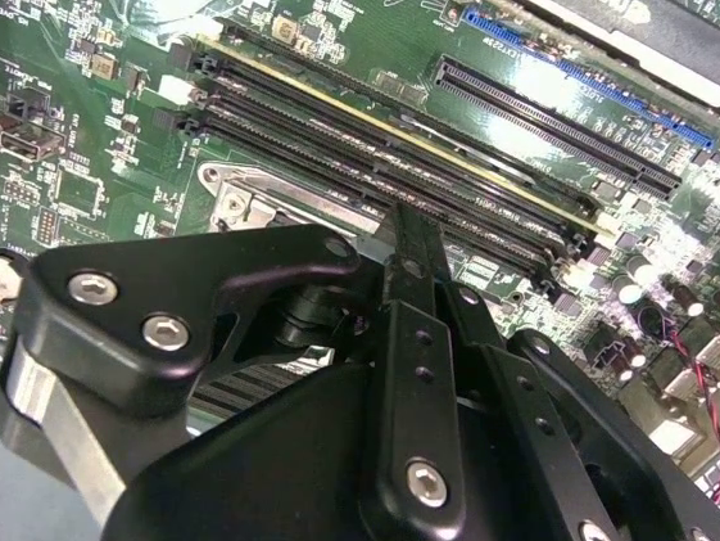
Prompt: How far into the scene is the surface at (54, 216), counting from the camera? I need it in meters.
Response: 0.204 meters

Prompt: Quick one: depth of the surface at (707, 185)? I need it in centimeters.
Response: 17.7 centimeters

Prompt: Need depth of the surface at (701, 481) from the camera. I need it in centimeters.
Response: 19.0 centimeters

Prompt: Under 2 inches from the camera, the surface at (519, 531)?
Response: No

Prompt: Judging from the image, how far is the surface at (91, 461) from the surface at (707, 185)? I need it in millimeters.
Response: 201 millimeters

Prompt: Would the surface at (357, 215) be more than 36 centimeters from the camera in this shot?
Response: No

